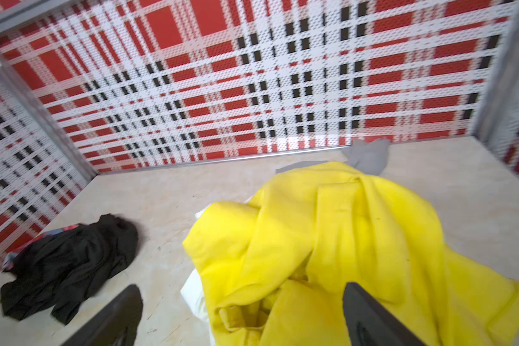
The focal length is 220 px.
From the camera's view, relative to the large yellow cloth at pixel (332, 226), the black soft fabric garment at pixel (64, 266) is on the left.
toward the large yellow cloth at pixel (332, 226), the camera-relative depth direction for the black soft fabric garment at pixel (64, 266): closer
